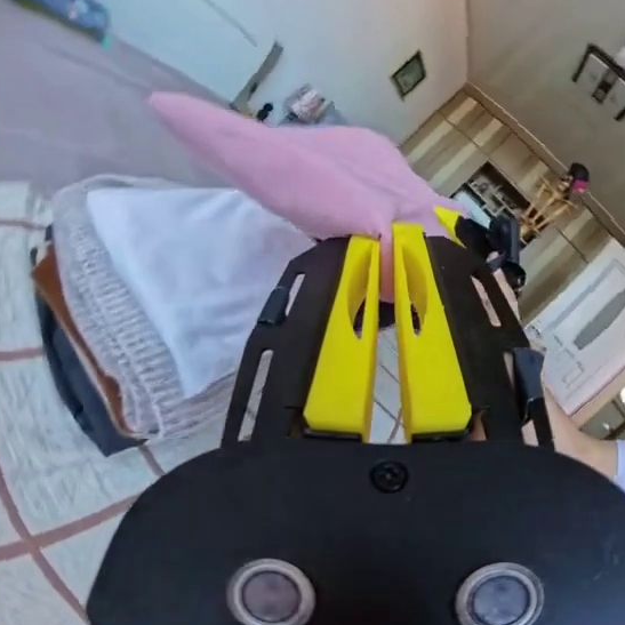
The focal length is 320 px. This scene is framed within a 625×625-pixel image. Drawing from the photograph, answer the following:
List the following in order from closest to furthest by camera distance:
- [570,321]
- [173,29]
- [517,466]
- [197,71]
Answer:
1. [517,466]
2. [173,29]
3. [197,71]
4. [570,321]

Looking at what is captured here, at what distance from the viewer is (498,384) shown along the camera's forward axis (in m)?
0.067

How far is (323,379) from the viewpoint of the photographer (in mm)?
77

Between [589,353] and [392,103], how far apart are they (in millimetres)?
3223

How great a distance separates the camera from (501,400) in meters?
0.065

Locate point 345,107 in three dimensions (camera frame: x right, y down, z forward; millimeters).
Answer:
(244, -1798, 2435)

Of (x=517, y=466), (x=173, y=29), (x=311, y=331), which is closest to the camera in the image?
(x=517, y=466)

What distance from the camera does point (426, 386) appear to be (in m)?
0.071

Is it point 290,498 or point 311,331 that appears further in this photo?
point 311,331

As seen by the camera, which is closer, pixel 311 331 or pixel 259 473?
pixel 259 473

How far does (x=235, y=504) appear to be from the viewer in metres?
0.055

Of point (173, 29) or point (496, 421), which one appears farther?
point (173, 29)

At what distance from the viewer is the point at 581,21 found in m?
1.070

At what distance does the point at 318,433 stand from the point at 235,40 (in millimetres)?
2006

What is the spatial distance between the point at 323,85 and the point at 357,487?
8.685ft

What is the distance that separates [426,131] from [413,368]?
4.536 meters

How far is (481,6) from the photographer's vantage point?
174.6 cm

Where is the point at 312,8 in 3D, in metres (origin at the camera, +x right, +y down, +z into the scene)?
(-0.097, -1.842, 1.386)

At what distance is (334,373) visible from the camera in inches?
3.08

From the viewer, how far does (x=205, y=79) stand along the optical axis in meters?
1.455

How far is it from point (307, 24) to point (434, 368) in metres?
2.295

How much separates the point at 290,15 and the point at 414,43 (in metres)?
1.494

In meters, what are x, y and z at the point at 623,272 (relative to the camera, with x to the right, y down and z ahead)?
(2.753, -0.173, 1.972)
